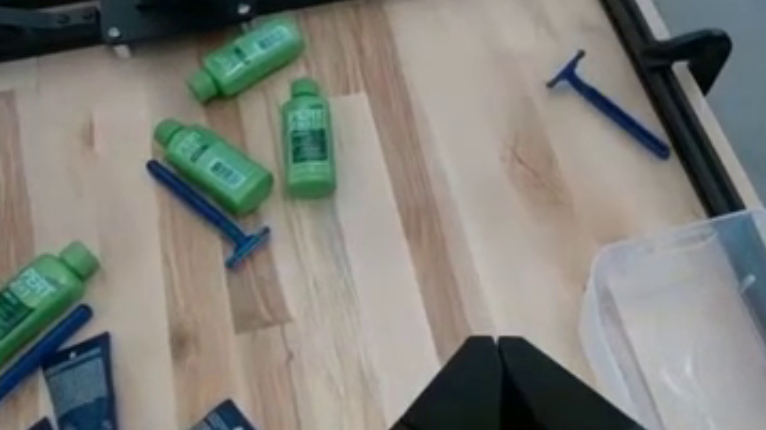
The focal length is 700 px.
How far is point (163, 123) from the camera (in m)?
0.535
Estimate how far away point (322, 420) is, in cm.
45.5
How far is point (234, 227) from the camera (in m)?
0.508
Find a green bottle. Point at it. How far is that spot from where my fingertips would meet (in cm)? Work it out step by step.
Where the fingertips would meet: pixel (498, 362), depth ≈ 10.9 cm
Green bottle: pixel (41, 292), depth ≈ 46.5 cm
Ahead = object depth - fingertip depth = 46.5 - 10.9 = 35.6 cm
Right of the fingertips ≈ -27.2 cm
Down from the fingertips ≈ 1.4 cm
Total distance = √(ahead² + right² + down²) = √(35.6² + (-27.2)² + 1.4²) = 44.8 cm
